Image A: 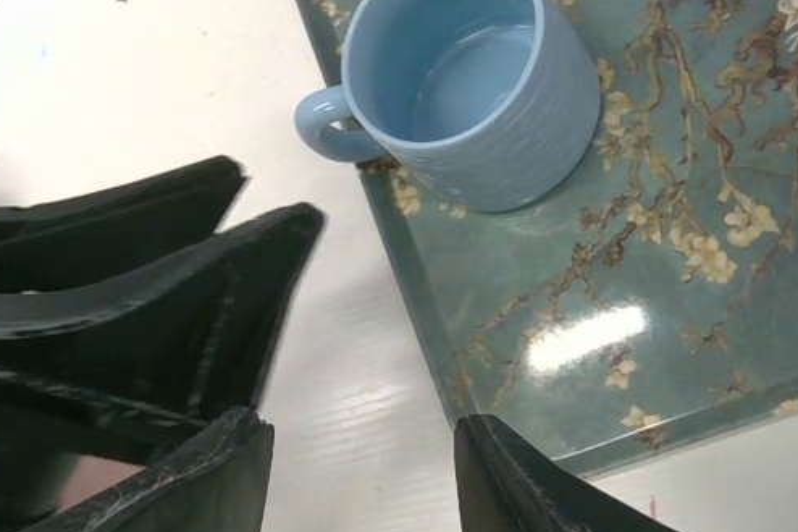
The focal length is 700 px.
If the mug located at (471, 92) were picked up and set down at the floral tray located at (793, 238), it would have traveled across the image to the right.
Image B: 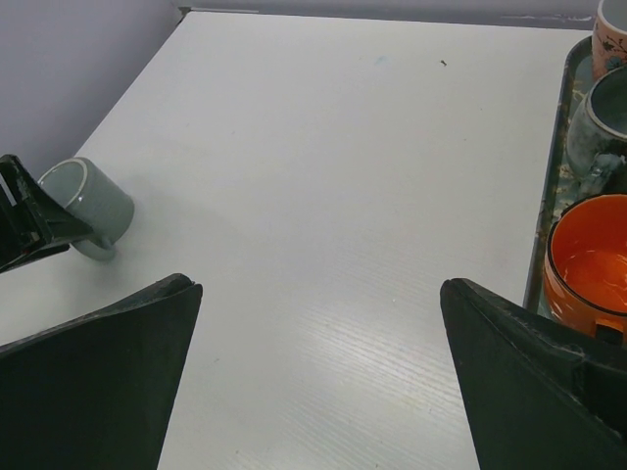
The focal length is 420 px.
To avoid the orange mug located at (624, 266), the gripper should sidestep left.
